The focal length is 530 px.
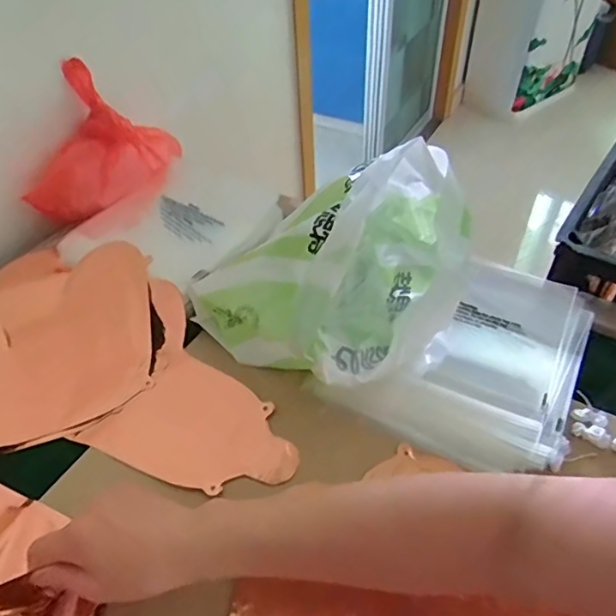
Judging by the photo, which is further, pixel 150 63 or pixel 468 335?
pixel 150 63

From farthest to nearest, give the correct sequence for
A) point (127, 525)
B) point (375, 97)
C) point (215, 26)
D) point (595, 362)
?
point (375, 97), point (215, 26), point (595, 362), point (127, 525)

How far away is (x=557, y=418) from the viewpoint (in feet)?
1.59

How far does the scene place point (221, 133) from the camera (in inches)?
51.50

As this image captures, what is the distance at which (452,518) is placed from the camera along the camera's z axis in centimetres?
31.7

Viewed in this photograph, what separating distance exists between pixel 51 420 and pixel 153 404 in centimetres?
10.5

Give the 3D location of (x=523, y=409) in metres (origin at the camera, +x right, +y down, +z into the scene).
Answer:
(0.203, 0.096, 0.496)

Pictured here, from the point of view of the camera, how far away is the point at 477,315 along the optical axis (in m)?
0.58

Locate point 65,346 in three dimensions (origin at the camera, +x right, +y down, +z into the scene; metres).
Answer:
(-0.265, 0.042, 0.577)

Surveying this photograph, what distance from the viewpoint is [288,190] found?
4.587 ft

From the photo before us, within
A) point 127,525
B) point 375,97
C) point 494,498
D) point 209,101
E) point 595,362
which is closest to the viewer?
point 494,498

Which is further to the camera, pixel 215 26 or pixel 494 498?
pixel 215 26

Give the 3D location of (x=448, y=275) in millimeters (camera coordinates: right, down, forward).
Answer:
(139, -32, 524)

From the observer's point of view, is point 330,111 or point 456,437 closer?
point 456,437

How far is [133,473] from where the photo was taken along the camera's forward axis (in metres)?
0.47

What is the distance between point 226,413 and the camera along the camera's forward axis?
505 mm

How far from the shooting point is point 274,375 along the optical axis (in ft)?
1.74

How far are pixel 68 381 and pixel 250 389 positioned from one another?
195mm

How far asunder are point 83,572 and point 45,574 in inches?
1.33

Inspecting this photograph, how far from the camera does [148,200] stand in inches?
29.45

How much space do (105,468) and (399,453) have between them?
0.26m

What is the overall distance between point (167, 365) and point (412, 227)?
0.995 ft

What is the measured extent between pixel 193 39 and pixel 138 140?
21.45 inches
